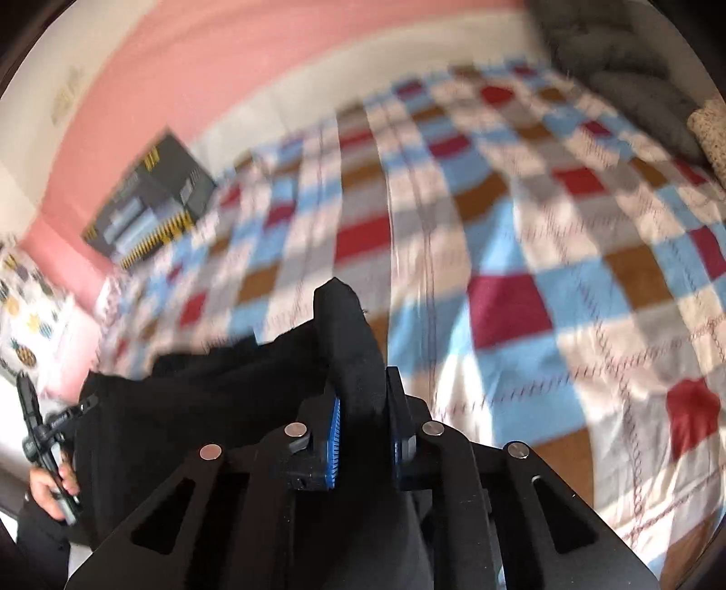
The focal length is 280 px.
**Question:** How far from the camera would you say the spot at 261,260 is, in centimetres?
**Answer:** 39.9 cm.

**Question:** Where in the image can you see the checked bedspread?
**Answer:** 522,218

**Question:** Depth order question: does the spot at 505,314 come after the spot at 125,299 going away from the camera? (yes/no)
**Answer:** No.

